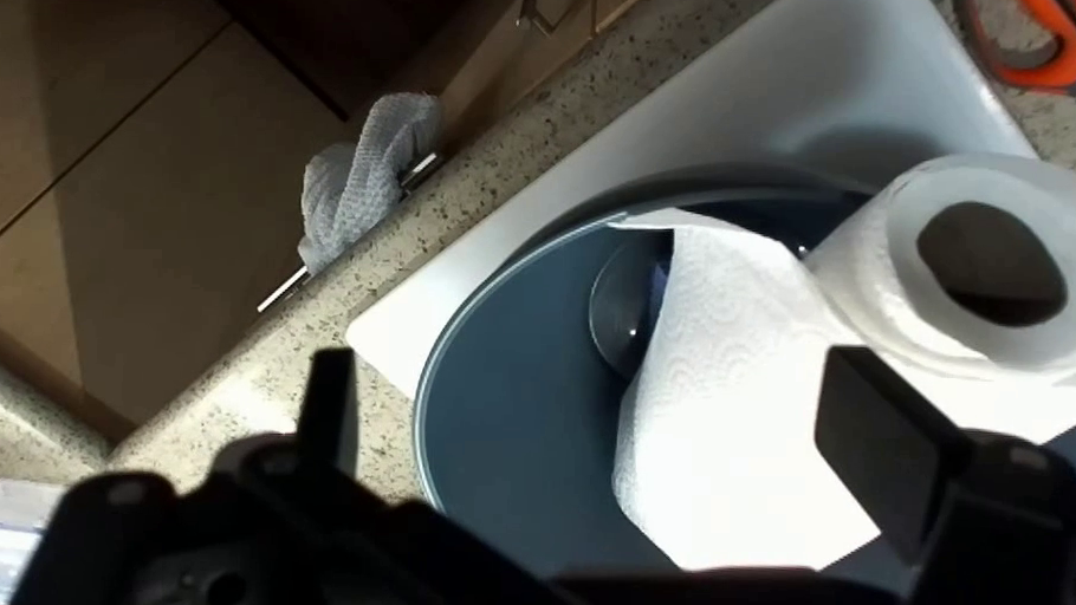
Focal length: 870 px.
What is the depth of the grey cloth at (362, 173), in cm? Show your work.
Actual span ≈ 13.6 cm
Opposite edges: (304, 226), (439, 106)
Span in the image = √((439 − 304)² + (226 − 106)²) = 181 px
Distance = focal length × actual span / span in the image = 870 × 13.6 / 181 = 65.4 cm
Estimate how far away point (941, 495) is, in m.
0.125
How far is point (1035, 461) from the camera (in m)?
0.116
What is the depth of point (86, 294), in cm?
80.0
